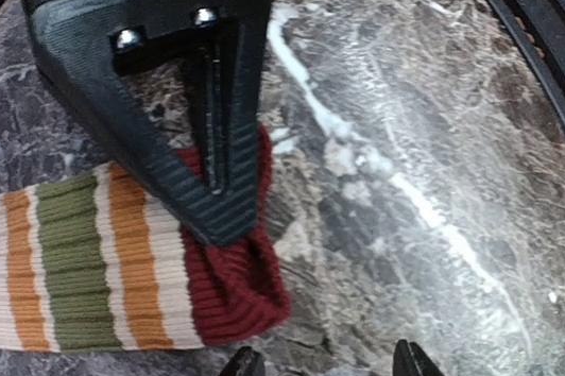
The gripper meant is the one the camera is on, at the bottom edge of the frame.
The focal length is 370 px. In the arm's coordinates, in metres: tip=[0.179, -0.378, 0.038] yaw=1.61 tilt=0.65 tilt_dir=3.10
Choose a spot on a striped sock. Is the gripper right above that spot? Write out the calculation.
Striped sock: pixel (98, 270)
Where the gripper would land: (325, 340)
Gap right in the picture ≈ -0.083 m
Gap up in the picture ≈ 0.022 m
Picture right, in the arm's axes = (cos(yaw), sin(yaw)) = (cos(1.61), sin(1.61)) = (-0.039, 0.999)
Picture up, in the arm's axes = (-sin(yaw), cos(yaw)) = (-0.999, -0.039)
Move = gap right × picture right + gap up × picture up = -0.083 × (-0.039, 0.999) + 0.022 × (-0.999, -0.039) = (-0.019, -0.084) m
Goal = tip + move = (0.179, -0.378) + (-0.019, -0.084) = (0.160, -0.462) m
Distance to move = √((-0.019)² + (-0.084)²) = 0.086 m
Lined up (within 0.02 m)? 0.086 ≥ 0.02, so no
